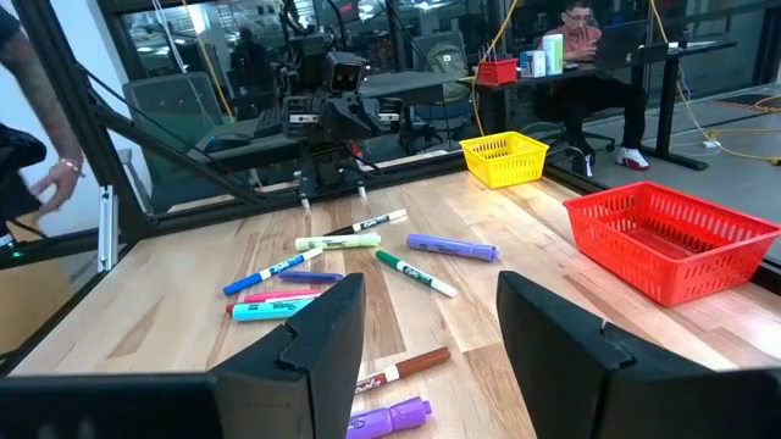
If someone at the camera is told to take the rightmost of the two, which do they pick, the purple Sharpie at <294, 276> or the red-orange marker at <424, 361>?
the red-orange marker
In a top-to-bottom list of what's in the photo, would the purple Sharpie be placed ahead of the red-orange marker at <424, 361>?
yes
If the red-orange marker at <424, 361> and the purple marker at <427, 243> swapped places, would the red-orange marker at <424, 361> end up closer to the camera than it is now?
no
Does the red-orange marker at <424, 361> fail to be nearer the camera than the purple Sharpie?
no
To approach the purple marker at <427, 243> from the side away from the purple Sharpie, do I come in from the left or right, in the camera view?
right
